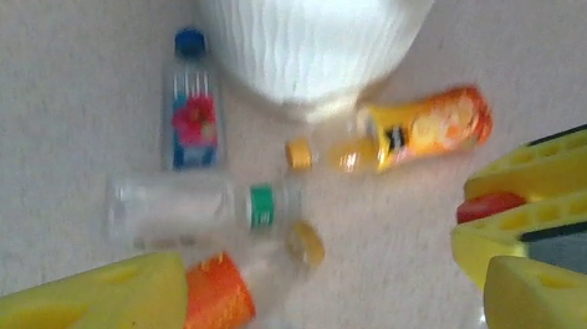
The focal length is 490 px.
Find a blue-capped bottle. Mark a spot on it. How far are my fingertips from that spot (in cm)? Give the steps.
Where the fingertips would meet: pixel (333, 279), depth ≈ 9.3 cm
Blue-capped bottle: pixel (193, 130), depth ≈ 42.5 cm
Forward = object depth − fingertip depth = 42.5 − 9.3 = 33.2 cm
Right of the fingertips ≈ -11.8 cm
Down from the fingertips ≈ -0.9 cm
Total distance = √(forward² + right² + down²) = √(33.2² + (-11.8)² + (-0.9)²) = 35.2 cm
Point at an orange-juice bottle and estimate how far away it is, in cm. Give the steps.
Pixel: (381, 137)
Edges: (288, 159), (489, 109)
Size in the image = √((489 − 288)² + (159 − 109)²) = 207 px
Physical size ≈ 20.2 cm
Distance = focal length × physical size ÷ size in the image = 490 × 20.2 ÷ 207 = 47.8 cm
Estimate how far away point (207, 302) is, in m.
0.349
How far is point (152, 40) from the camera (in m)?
0.540
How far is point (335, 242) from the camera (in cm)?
44.5
